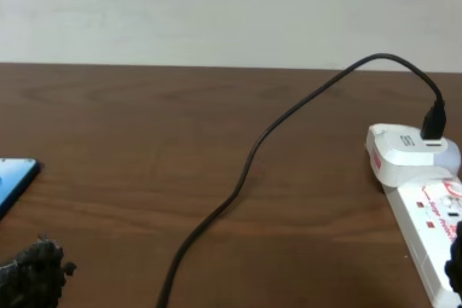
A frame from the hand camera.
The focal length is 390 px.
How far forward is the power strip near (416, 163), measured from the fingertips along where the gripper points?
approx. 210 mm
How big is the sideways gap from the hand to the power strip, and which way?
right by 143 mm
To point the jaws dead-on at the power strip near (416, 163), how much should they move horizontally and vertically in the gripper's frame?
right by 143 mm, then down by 90 mm
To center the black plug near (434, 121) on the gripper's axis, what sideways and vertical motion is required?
right by 160 mm, then down by 60 mm
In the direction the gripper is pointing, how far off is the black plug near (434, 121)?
approx. 231 mm
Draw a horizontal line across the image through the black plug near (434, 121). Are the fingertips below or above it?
below
